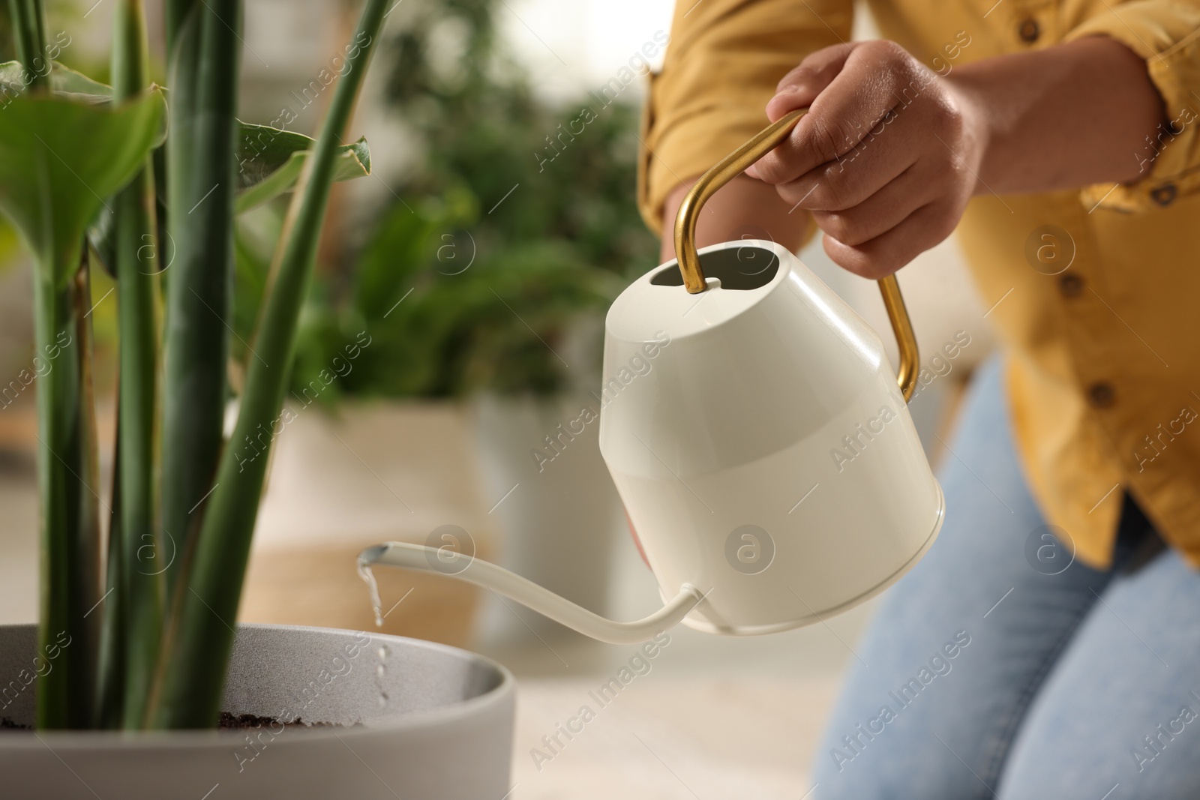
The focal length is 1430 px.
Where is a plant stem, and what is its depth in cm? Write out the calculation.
Position in the image: (66, 497)
Opposite edges: (63, 248), (66, 727)
Size in the image = √((66 - 63)² + (727 - 248)²) = 479 px
True size ≈ 16.8 cm
Distance = focal length · true size / size in the image = 1430 · 16.8 / 479 = 50.2 cm
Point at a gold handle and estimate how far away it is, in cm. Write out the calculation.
Position in the image: (735, 170)
Opposite edges: (701, 175), (917, 358)
Size in the image = √((917 - 701)² + (358 - 175)²) = 283 px
True size ≈ 11.0 cm
Distance = focal length · true size / size in the image = 1430 · 11.0 / 283 = 55.6 cm
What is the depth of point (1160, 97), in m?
0.68
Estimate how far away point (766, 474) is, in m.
0.55
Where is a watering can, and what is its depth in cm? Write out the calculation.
Position in the image: (748, 441)
Opposite edges: (647, 638), (801, 110)
Size in the image = √((801 - 647)² + (638 - 110)²) = 550 px
True size ≈ 21.7 cm
Distance = focal length · true size / size in the image = 1430 · 21.7 / 550 = 56.4 cm
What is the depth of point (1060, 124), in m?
0.66
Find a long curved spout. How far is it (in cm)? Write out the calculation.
Position in the image: (532, 593)
Opposite edges: (366, 549), (676, 624)
Size in the image = √((676 - 366)² + (624 - 549)²) = 319 px
True size ≈ 11.2 cm
Distance = focal length · true size / size in the image = 1430 · 11.2 / 319 = 50.2 cm
